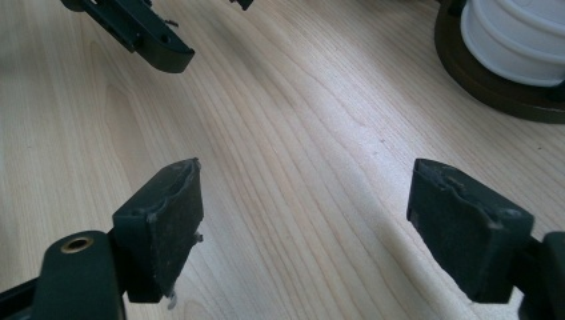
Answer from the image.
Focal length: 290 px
Is pixel (x=408, y=239) farther from the camera than pixel (x=228, y=220), or is it the other way around?
Answer:
pixel (x=228, y=220)
What's the difference between how far pixel (x=40, y=148) is and how far pixel (x=104, y=216) is from the camera?
Answer:
1.5 inches
Which one is more distant from the lens: pixel (x=397, y=186) or pixel (x=175, y=218)?
Answer:
pixel (x=397, y=186)
What's the depth to pixel (x=341, y=62)?
Answer:
7.0 inches
How far are pixel (x=341, y=62) and pixel (x=104, y=216) from each other?
Answer:
7.0 inches
